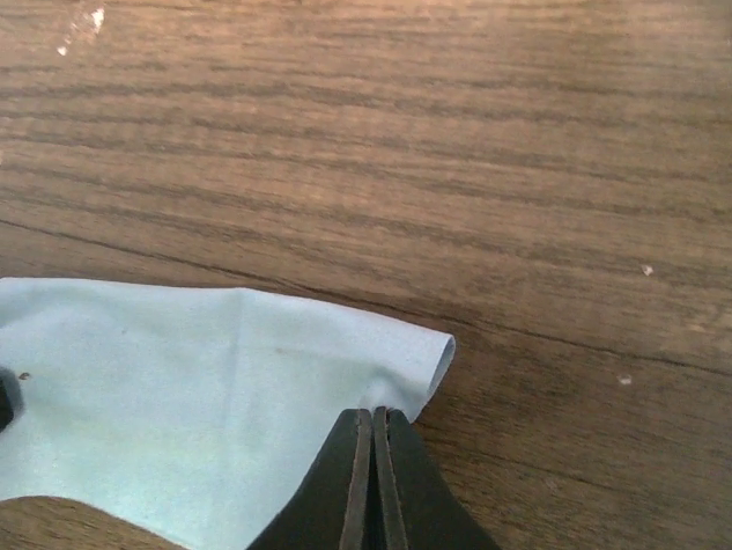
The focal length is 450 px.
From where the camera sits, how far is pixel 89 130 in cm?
15.7

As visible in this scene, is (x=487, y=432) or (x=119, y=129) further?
(x=119, y=129)

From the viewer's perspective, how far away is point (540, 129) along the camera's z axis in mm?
124

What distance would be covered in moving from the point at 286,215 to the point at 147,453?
0.07 metres

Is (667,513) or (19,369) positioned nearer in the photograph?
(667,513)

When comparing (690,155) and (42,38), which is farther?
(42,38)

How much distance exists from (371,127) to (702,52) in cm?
9.1

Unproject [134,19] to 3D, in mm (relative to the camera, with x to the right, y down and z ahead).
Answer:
(-86, -95, 165)

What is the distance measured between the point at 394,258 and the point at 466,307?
0.92 inches

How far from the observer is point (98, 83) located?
0.528 feet

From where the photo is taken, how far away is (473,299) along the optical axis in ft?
0.38

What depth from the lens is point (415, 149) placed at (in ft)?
0.43

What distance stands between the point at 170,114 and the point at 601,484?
16.5cm

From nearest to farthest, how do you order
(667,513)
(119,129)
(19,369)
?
1. (667,513)
2. (19,369)
3. (119,129)

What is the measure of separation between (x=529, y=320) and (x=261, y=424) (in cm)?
7.2

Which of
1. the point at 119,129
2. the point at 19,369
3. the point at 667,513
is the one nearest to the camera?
the point at 667,513

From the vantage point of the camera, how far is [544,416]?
0.11 metres

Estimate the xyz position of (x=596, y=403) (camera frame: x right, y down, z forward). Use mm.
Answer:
(54, 30, 106)

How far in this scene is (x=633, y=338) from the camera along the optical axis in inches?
4.23

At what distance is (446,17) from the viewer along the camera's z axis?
0.453 ft

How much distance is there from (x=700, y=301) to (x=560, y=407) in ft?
0.14

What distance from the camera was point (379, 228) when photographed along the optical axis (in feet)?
0.42

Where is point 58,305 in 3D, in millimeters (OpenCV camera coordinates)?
(-87, 8, 126)
